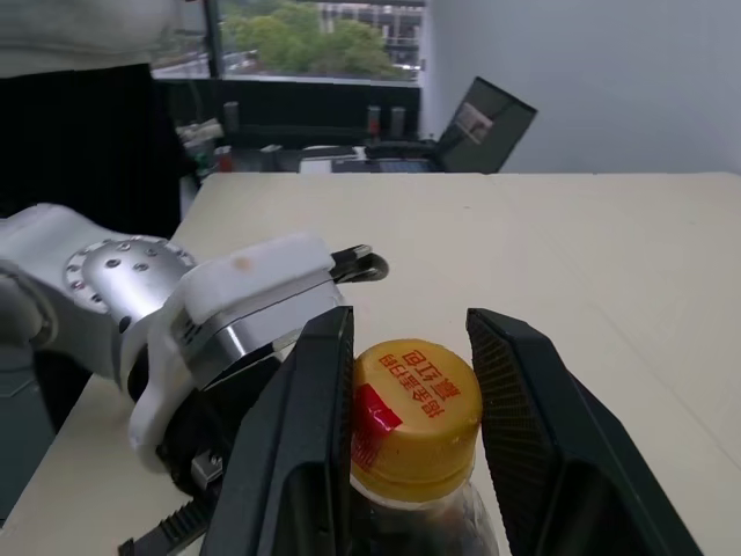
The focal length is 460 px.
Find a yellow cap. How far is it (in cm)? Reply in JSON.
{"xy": [418, 394], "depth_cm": 8.3}
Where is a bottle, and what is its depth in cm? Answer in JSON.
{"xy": [418, 506], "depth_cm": 8.3}
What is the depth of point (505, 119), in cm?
87.4
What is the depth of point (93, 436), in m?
0.260
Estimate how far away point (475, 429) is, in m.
0.081
